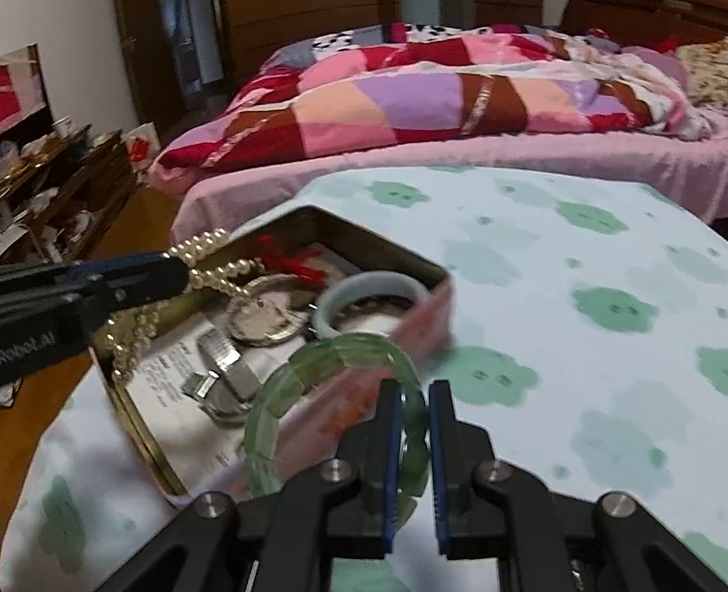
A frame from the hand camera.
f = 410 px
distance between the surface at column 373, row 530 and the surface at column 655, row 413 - 20.6 cm
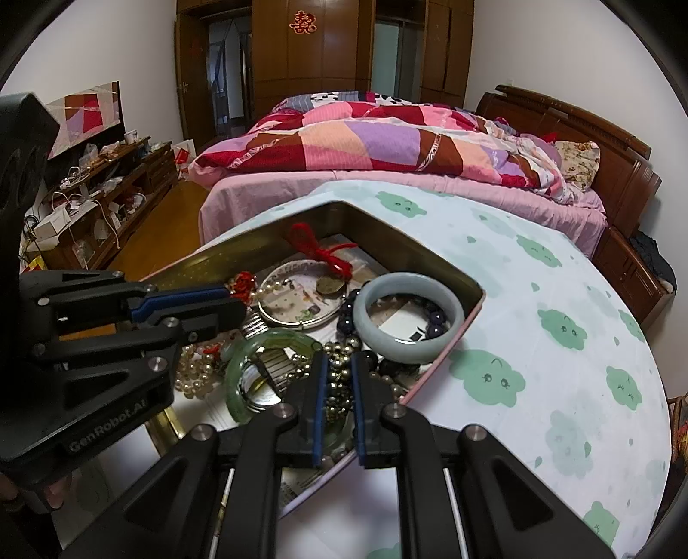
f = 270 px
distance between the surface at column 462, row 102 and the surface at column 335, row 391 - 382.1 cm
